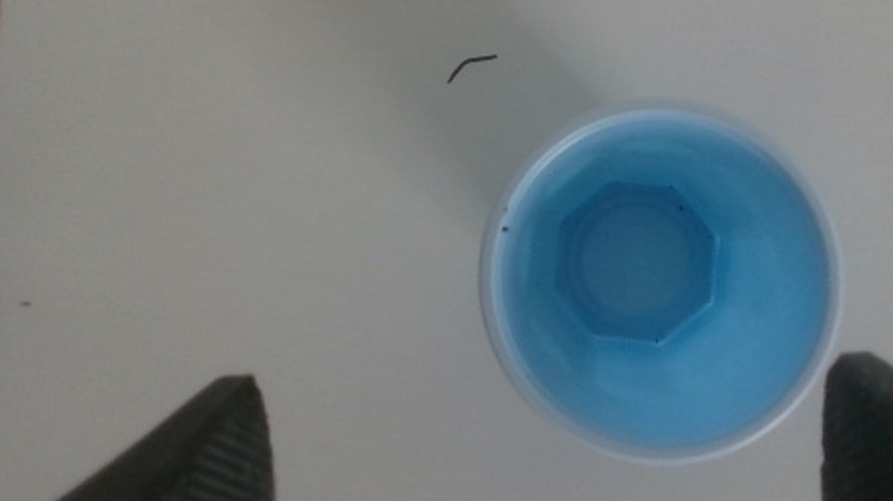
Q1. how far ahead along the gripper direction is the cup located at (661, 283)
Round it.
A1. About 5 inches.

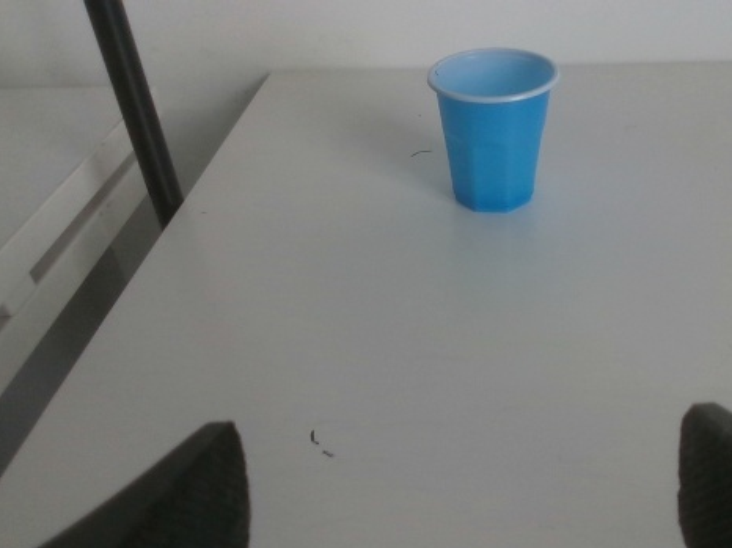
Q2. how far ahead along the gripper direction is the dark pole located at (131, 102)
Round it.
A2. About 13 inches.

